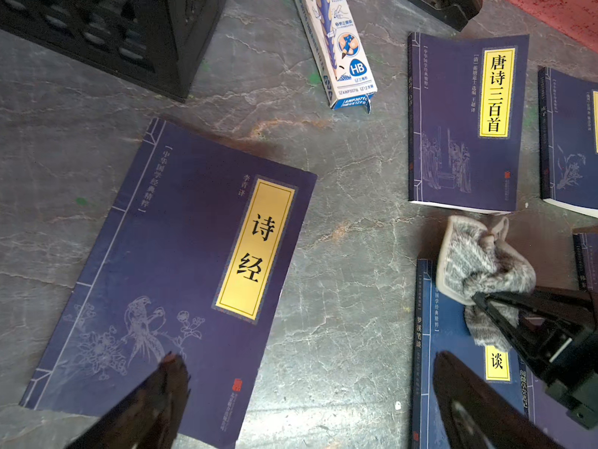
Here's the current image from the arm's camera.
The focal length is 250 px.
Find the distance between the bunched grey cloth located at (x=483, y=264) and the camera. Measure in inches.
Approximately 9.1 inches.
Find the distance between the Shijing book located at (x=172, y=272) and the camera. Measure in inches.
Approximately 7.0 inches.
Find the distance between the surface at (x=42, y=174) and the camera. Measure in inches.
Approximately 7.0 inches.
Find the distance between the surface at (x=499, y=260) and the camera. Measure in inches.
Approximately 9.4 inches.
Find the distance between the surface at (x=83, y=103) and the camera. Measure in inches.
Approximately 7.4 inches.
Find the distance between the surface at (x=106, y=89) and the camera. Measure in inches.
Approximately 7.6 inches.
